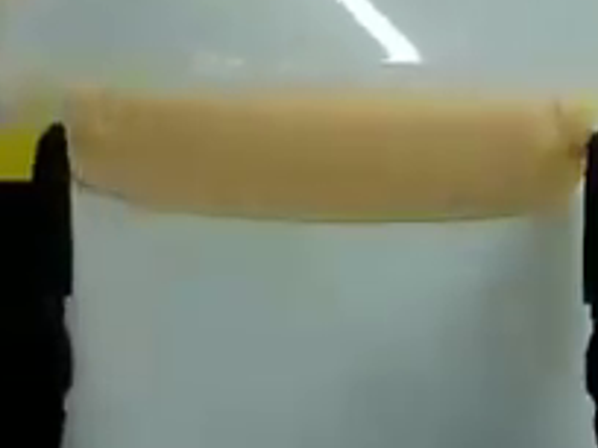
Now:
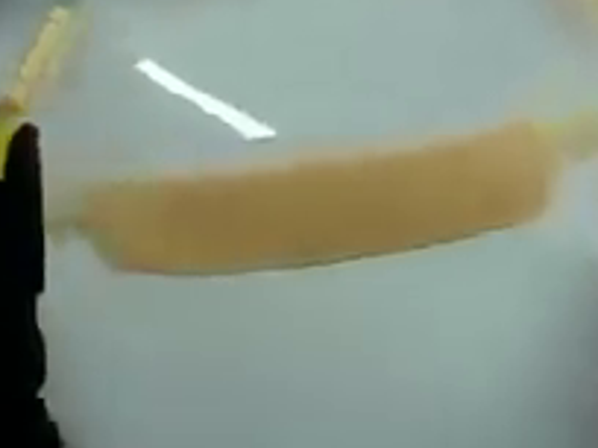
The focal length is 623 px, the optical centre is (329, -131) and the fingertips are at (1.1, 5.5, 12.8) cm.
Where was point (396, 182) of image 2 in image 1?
[386, 145]
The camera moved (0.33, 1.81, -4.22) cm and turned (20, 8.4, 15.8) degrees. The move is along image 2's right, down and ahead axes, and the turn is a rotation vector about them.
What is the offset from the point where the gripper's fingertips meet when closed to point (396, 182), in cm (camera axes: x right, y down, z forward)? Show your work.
Same point in image 1: (386, 145)
Lens distortion: noticeable, but triangulation still works here
With the camera's turn undone = (386, 145) rotated by (-20, -8.4, -15.8) degrees = (423, 436)
Parallax in y = 436 - 182 = 254 px
Pixels from centre = 436 - (-131) = 567 px
Depth = (focal length * move down - pixels from centre * move ahead) / parallax = (623 * 1.81 - 567 * (-4.22)) / 254 = (1127.63 - (-2392.74)) / 254 = 3520.37 / 254 = 13.9 cm
Right of the camera ~ 1.6 cm
Down from the camera ~ 7.7 cm
From the fingertips = (right, down, depth) - fingertips = (1.6, 7.7, 13.9) - (1.1, 5.5, 12.8) = (0.5, 2.2, 1.1) cm
If I closed now, would that point be between the fingertips? no
